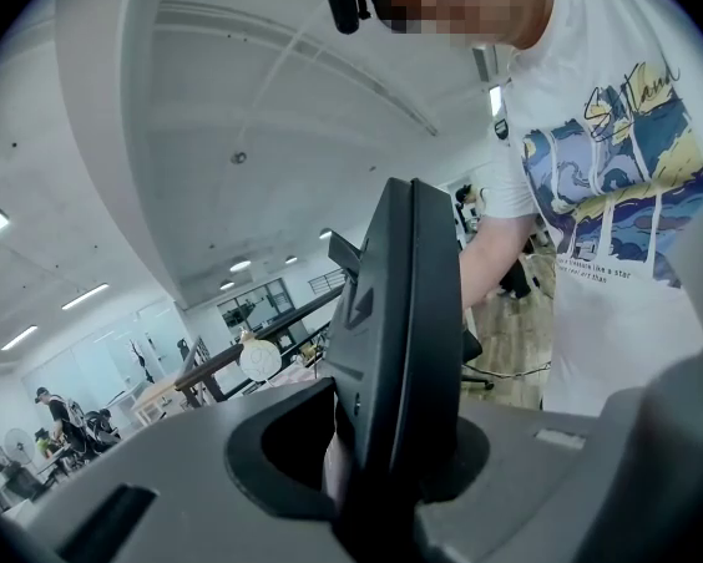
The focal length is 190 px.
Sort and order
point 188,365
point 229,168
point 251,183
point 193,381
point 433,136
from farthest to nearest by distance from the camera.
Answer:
point 433,136 → point 251,183 → point 229,168 → point 188,365 → point 193,381

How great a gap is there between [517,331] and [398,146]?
4.457 meters

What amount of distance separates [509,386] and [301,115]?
158.06 inches

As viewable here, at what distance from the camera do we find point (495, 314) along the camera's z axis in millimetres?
1925

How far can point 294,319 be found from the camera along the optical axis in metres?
1.369

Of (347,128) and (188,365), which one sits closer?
(188,365)

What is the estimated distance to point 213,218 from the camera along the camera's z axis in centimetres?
341.2

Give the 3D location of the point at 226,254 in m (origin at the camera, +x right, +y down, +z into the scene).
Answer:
(-3.634, -0.786, 4.900)

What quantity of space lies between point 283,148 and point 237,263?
2.882 metres

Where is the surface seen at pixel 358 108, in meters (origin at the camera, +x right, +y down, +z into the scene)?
(0.097, -2.918, 2.532)

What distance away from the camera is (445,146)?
4306 mm

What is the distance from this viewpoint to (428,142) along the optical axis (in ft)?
13.184

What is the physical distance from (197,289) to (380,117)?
6.898 meters

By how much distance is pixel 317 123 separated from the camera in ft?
8.410

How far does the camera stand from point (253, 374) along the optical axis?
0.535 meters

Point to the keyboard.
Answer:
[394,339]

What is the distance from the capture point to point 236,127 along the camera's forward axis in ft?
6.369

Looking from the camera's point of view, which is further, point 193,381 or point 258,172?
point 258,172
